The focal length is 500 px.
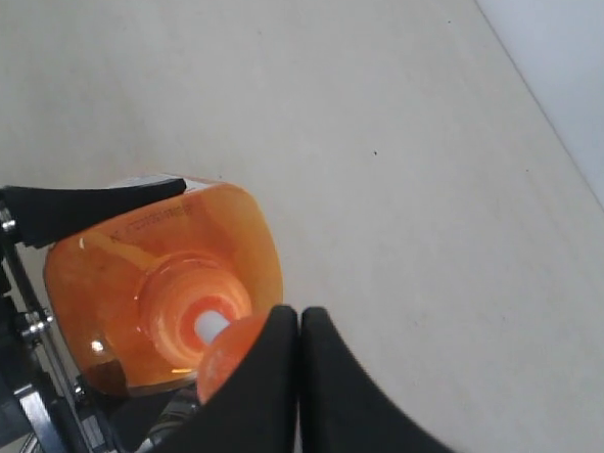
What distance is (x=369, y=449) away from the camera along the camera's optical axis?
0.07 meters

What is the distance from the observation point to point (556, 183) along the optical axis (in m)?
0.47

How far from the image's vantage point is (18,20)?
1.247 feet

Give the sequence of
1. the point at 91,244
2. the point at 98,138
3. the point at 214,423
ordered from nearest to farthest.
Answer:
the point at 214,423 < the point at 91,244 < the point at 98,138

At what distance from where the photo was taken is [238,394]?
0.08 metres

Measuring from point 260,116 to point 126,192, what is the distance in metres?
0.24

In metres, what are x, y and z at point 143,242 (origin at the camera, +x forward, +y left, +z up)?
(0.179, 0.056, -0.006)

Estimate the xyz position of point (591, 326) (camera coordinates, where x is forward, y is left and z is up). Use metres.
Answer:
(0.443, -0.250, -0.086)

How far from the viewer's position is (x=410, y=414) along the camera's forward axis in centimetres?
39.6

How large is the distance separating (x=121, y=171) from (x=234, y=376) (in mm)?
325

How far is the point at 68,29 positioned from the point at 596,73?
0.43 metres

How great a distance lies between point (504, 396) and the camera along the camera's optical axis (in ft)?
1.36

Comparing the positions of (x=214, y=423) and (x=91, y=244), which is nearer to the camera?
(x=214, y=423)

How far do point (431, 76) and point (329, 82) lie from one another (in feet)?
0.33

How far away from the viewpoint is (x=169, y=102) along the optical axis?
1.306 ft

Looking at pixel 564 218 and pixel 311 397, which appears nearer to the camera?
pixel 311 397

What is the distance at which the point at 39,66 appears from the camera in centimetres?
37.7

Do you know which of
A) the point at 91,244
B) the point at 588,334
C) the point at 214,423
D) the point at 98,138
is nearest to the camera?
the point at 214,423

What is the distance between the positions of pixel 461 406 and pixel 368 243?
0.480 ft

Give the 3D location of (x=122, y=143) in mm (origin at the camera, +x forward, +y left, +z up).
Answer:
(382, 136, 63)

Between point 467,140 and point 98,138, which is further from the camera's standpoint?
point 467,140

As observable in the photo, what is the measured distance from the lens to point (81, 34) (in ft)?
1.28

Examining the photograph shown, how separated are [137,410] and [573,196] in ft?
1.40
